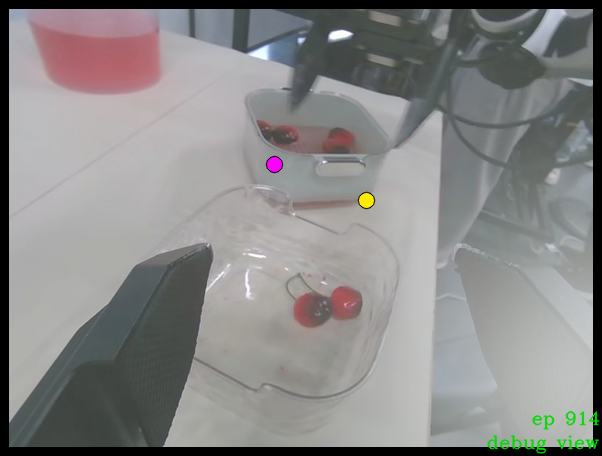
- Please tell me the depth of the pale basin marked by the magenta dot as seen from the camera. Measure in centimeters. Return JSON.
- {"result_cm": 36.3}
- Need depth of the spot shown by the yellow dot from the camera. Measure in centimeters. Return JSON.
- {"result_cm": 45.7}
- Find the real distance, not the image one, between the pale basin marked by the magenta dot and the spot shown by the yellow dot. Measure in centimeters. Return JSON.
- {"result_cm": 14.7}
